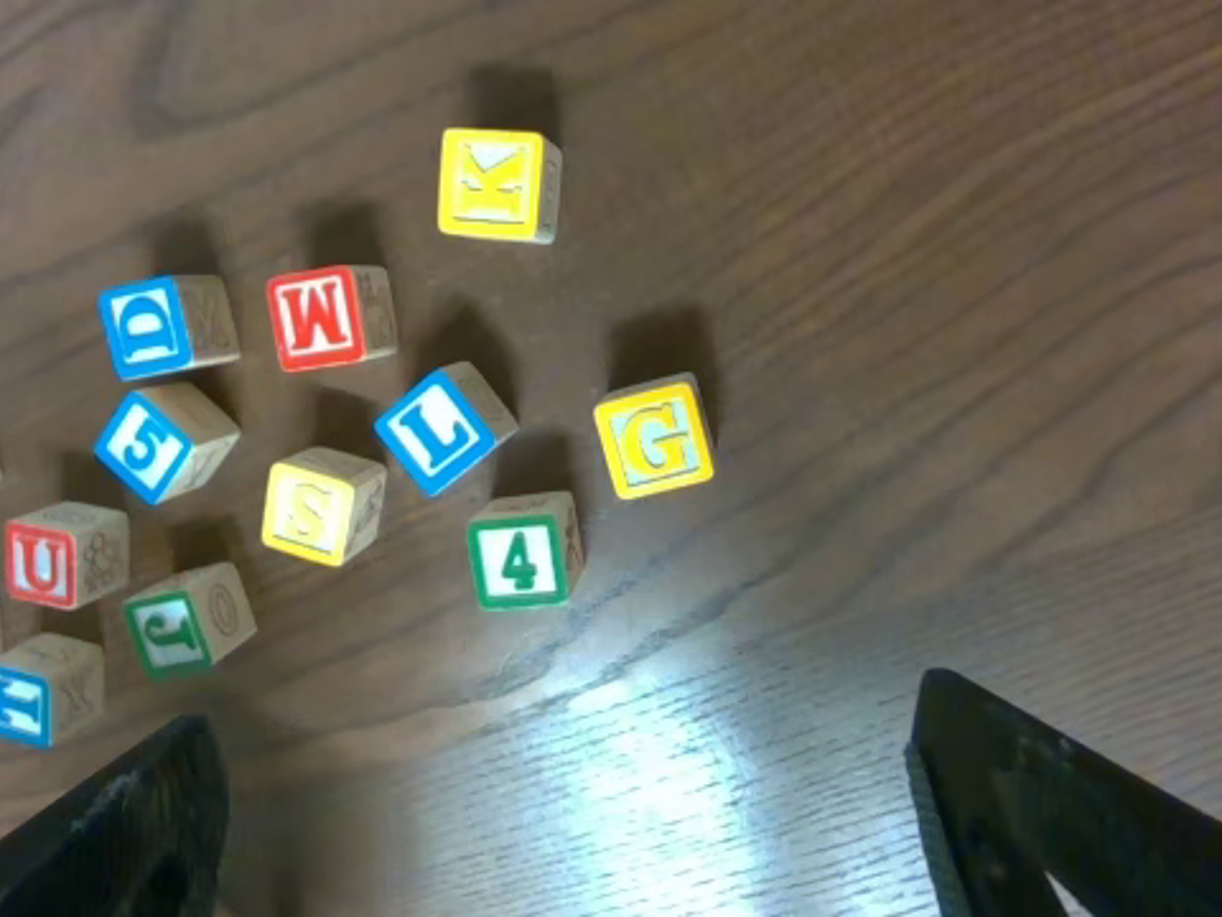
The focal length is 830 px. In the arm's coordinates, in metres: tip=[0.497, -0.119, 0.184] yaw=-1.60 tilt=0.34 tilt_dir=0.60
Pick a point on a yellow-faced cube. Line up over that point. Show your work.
Yellow-faced cube: at (647, 416)
Going straight down, the gripper lands at: (653, 493)
Offset right in the picture ≈ -0.003 m
Offset up in the picture ≈ 0.023 m
Picture right, in the arm's axes = (cos(yaw), sin(yaw)) = (cos(-1.60), sin(-1.60)) = (-0.029, -1.000)
Picture up, in the arm's axes = (-sin(yaw), cos(yaw)) = (1.000, -0.029)
Move = offset right · picture right + offset up · picture up = -0.003 · (-0.029, -1.000) + 0.023 · (1.000, -0.029) = (0.023, 0.002) m
New position = tip + move = (0.497, -0.119) + (0.023, 0.002) = (0.520, -0.117) m
Length of the move = √(0.023² + 0.002²) = 0.023 m
Lined up before the move (within 0.02 m)? 0.023 ≥ 0.02, so no
